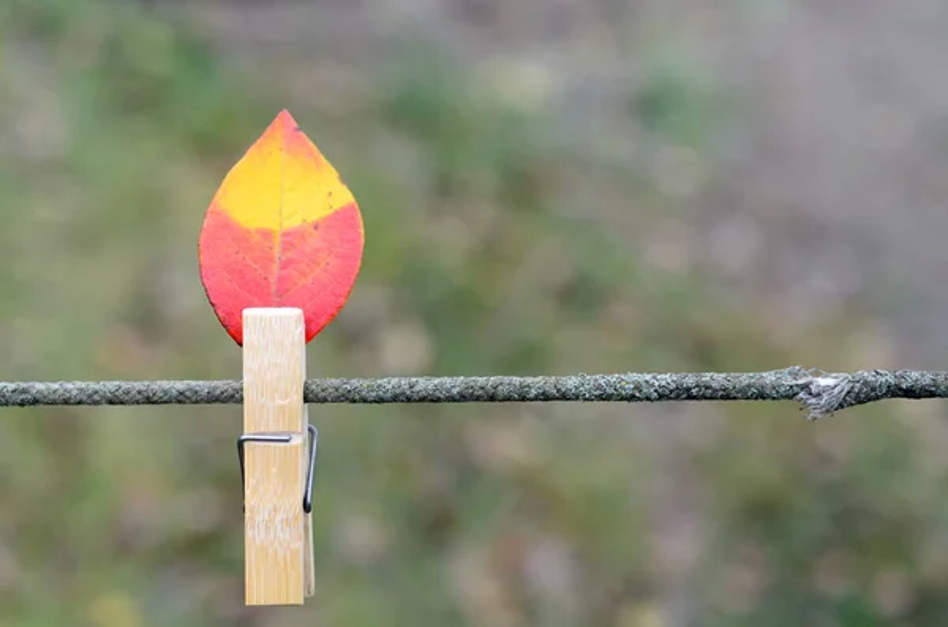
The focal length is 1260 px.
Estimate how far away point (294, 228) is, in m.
0.264
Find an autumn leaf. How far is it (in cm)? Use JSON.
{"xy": [280, 232], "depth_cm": 26.4}
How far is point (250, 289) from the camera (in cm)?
25.9
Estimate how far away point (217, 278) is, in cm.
25.8
